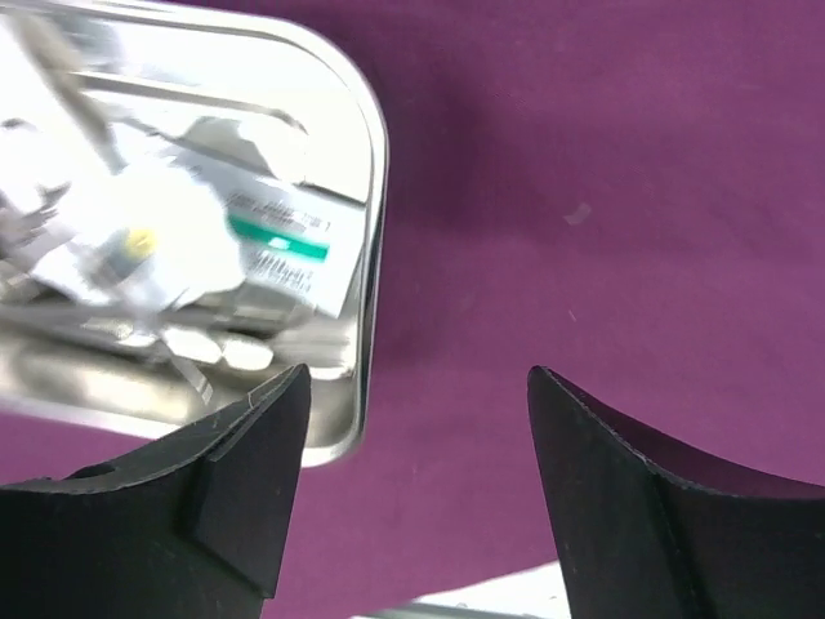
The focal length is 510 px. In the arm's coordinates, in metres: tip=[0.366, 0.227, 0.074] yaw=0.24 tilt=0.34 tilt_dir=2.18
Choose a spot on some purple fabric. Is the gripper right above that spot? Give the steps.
Purple fabric: at (606, 216)
Spot straight below the gripper: (436, 293)
Gap right in the picture ≈ 0.056 m
Gap up in the picture ≈ 0.035 m
Picture right, in the arm's axes = (cos(yaw), sin(yaw)) = (cos(0.24), sin(0.24)) = (0.971, 0.238)
Picture up, in the arm's axes = (-sin(yaw), cos(yaw)) = (-0.238, 0.971)
Move = gap right × picture right + gap up × picture up = 0.056 × (0.971, 0.238) + 0.035 × (-0.238, 0.971) = (0.046, 0.047) m
Goal = tip + move = (0.366, 0.227) + (0.046, 0.047) = (0.412, 0.274) m
Distance to move = √(0.046² + 0.047²) = 0.066 m
Lined up (within 0.02 m)? 0.066 ≥ 0.02, so no
